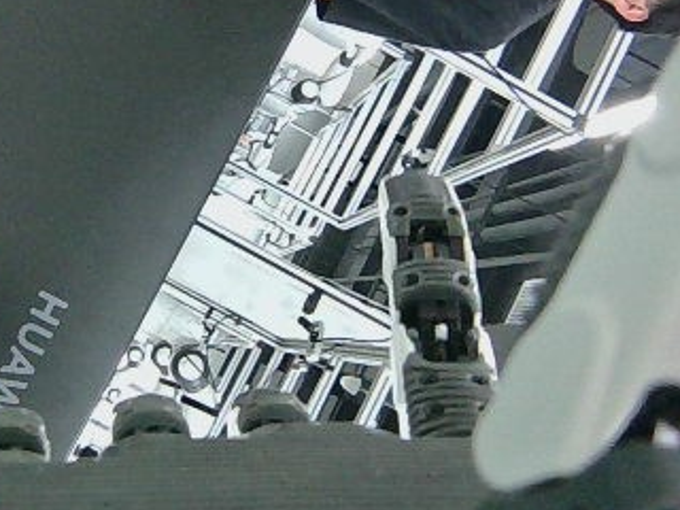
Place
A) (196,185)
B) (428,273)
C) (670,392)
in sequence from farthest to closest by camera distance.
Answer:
(196,185) > (428,273) > (670,392)

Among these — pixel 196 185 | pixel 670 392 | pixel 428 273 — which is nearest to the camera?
pixel 670 392

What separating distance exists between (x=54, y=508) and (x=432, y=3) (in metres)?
1.615

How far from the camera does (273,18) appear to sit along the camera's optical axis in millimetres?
518

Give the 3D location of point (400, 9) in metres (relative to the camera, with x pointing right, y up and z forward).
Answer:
(0.099, 0.403, 1.621)

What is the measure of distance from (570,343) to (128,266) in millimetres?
484

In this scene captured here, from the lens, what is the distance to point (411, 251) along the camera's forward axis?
8.23 inches

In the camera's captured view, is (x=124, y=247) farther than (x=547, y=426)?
Yes

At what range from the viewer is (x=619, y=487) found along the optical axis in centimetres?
7.3

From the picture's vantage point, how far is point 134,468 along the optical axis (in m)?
0.093

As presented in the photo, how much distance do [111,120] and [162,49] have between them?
1.87 inches

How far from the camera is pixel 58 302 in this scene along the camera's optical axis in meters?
0.546

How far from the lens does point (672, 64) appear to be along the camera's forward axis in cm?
8.3

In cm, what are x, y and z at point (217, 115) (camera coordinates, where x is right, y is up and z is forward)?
(-6.6, 7.5, 52.8)

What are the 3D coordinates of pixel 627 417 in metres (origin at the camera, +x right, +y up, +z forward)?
(0.020, -0.012, 0.075)

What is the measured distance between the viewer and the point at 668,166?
0.079m

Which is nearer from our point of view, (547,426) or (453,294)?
(547,426)

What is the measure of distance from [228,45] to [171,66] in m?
0.033

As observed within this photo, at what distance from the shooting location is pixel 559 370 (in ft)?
0.260

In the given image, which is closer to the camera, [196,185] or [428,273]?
[428,273]

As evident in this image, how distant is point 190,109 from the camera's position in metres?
0.526
